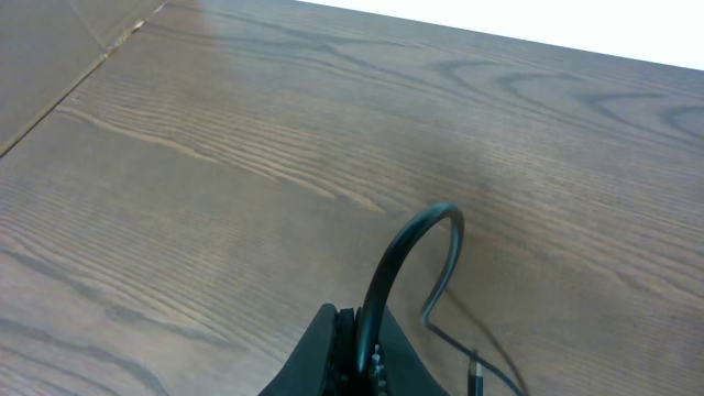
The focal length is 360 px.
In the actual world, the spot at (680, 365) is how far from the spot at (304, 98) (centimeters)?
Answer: Straight line: 49.4 centimeters.
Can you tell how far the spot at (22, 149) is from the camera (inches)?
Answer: I'd estimate 19.0 inches.
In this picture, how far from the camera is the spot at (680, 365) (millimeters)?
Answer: 312 millimeters, roughly.
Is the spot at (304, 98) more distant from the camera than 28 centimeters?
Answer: Yep
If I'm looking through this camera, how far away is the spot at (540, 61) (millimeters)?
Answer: Looks like 509 millimeters.
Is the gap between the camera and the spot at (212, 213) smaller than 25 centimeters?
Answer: Nope
